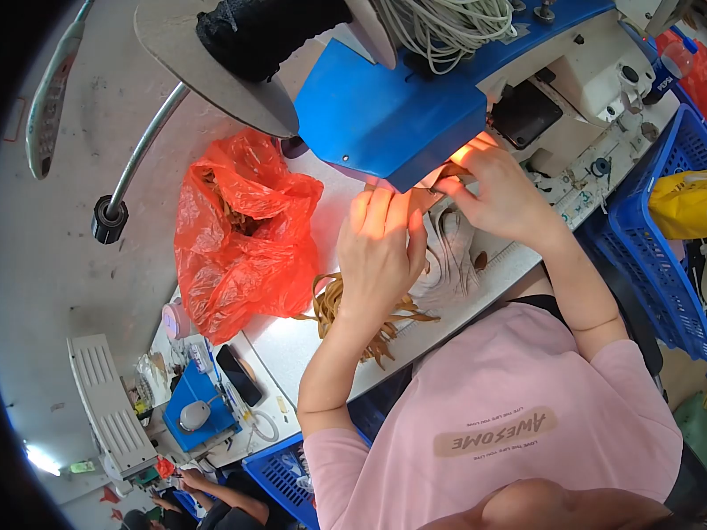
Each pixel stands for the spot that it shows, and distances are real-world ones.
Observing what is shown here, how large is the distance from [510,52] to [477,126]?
0.065 m

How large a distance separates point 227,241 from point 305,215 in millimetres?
163

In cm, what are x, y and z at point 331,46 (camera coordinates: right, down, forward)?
(-2.6, -17.6, 16.8)

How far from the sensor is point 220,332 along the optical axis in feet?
1.563

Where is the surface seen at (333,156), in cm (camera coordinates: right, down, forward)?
(-1.5, -6.9, 16.5)

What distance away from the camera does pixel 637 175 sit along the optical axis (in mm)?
317

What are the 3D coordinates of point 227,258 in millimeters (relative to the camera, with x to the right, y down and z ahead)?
(-238, -12, 473)

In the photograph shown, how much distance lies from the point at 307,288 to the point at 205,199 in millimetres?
250

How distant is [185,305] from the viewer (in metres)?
0.497

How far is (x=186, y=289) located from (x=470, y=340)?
547 millimetres

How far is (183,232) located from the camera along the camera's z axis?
462 millimetres

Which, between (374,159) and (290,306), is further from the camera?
(290,306)

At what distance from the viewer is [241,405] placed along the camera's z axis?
0.597 metres

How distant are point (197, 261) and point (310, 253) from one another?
243mm

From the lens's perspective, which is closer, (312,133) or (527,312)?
(312,133)

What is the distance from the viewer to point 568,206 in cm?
33.3

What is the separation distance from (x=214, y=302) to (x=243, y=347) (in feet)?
0.625

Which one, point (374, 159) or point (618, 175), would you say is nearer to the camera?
point (374, 159)

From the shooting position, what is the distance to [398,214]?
23.4 centimetres

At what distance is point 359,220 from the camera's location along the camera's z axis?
0.777ft

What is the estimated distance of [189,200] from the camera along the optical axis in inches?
17.33
